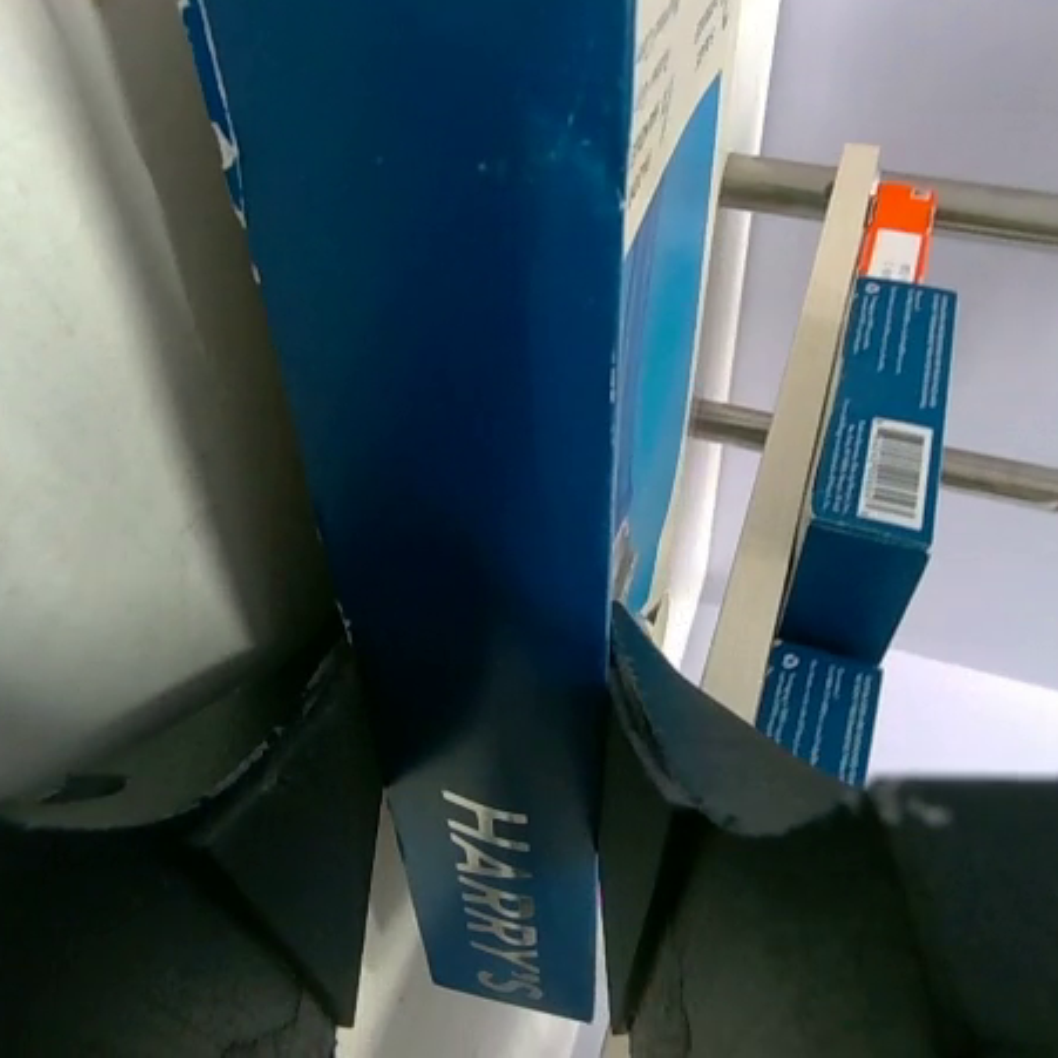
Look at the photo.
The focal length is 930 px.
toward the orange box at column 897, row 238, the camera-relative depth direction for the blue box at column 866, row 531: farther
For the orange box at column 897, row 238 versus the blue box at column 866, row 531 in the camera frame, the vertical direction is up.
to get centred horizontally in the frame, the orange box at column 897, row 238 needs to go left.
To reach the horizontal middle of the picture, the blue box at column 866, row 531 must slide left.
